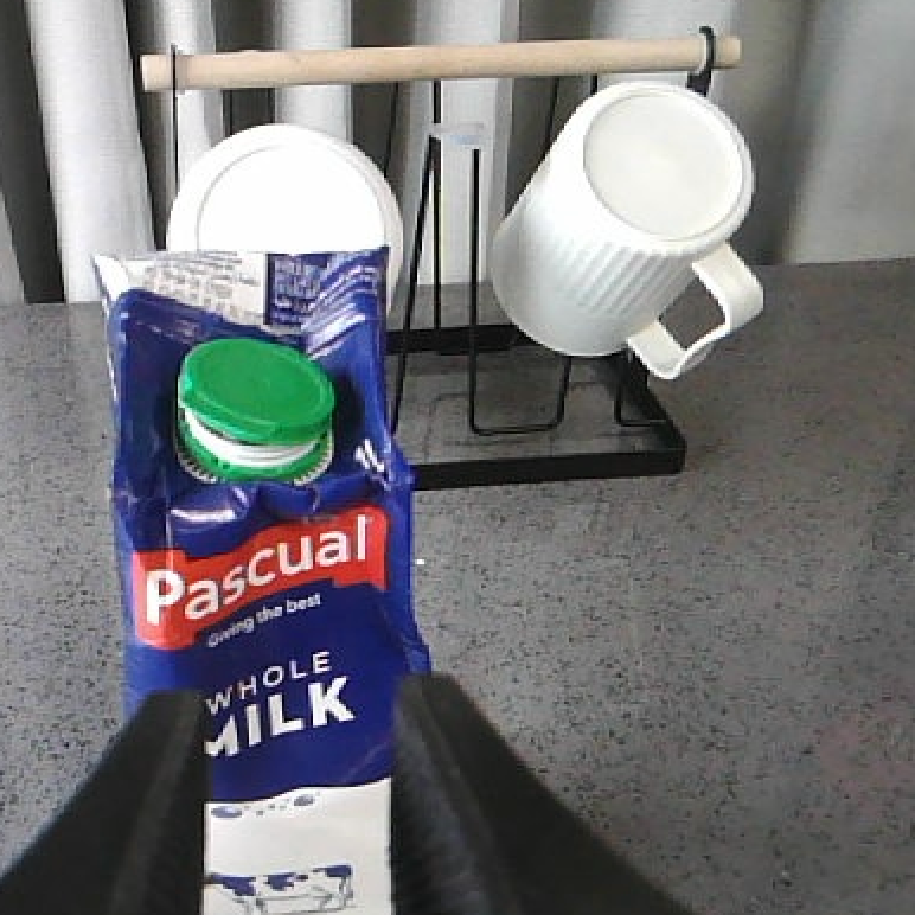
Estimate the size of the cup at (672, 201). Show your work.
True size ≈ 11.1 cm
Endpoints: (575, 354), (727, 117)
Apparent size = √((727 − 575)² + (354 − 117)²) = 282 px
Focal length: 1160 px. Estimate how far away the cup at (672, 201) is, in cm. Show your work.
Depth = focal length × true size ÷ apparent size = 1160 × 11.1 ÷ 282 = 45.7 cm
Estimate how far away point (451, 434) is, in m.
0.548
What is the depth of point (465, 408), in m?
0.567
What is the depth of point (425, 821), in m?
0.097
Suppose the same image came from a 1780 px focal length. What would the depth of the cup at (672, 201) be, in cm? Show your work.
Depth = focal length × true size ÷ apparent size = 1780 × 11.1 ÷ 282 = 70.1 cm
